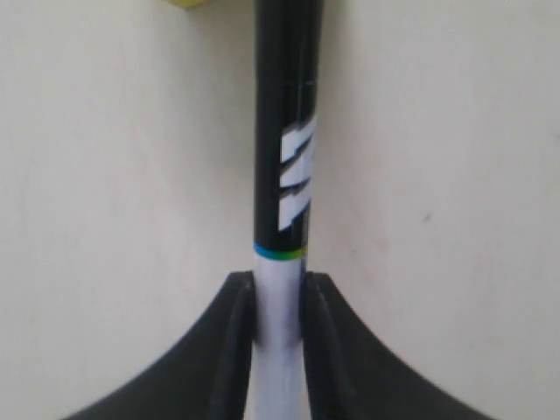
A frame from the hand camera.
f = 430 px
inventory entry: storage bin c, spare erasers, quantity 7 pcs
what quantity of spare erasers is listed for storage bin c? the listed quantity is 7 pcs.
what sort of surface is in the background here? a plain, pale surface
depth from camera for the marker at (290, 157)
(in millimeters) 92 mm
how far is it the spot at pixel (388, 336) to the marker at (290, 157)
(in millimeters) 115 mm
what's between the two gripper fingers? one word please marker
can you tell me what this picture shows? a black and white marker sits between two dark gripper fingers over a pale surface, with a bit of something yellow at the top edge.
